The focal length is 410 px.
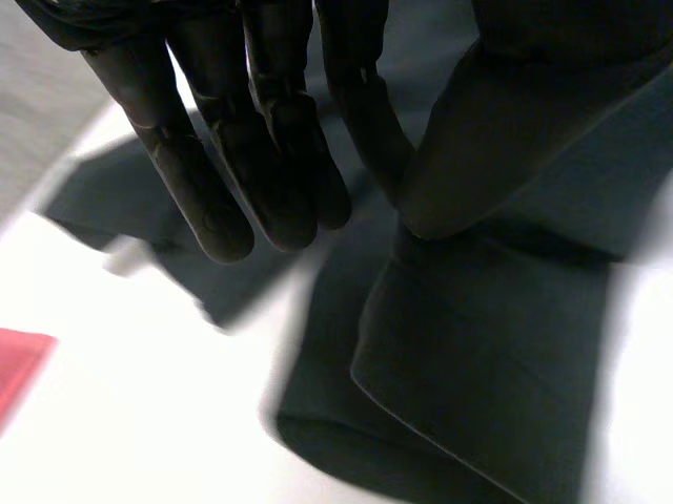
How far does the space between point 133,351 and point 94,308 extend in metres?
0.092

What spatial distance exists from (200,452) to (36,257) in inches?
16.12

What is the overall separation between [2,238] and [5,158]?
0.414 feet

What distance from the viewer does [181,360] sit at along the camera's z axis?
302 millimetres

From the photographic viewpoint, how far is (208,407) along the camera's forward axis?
276 mm

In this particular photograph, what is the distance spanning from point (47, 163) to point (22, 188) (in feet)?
0.183

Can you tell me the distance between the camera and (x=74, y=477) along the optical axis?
28.5 centimetres

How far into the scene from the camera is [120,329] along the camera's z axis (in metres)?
0.352

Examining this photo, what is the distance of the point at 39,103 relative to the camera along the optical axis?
652 millimetres

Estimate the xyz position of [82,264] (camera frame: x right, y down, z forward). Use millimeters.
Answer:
(-277, 9, 445)

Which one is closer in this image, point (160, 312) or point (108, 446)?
point (108, 446)

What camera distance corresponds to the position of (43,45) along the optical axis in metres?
0.642

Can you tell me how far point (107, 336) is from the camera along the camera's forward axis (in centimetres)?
35.4

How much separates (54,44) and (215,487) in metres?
0.734

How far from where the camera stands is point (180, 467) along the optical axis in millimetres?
259

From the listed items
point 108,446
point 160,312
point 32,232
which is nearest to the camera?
point 108,446

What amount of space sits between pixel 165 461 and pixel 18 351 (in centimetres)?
24.3

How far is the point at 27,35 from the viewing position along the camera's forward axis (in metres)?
0.626

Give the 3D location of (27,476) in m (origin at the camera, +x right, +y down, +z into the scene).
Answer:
(-0.231, 0.165, 0.306)

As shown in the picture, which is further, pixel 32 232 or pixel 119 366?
pixel 32 232

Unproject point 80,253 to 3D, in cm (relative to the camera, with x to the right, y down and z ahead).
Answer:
(-29.0, -0.2, 46.2)

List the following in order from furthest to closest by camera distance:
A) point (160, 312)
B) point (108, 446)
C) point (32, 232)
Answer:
point (32, 232)
point (160, 312)
point (108, 446)

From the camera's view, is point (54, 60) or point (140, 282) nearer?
point (140, 282)
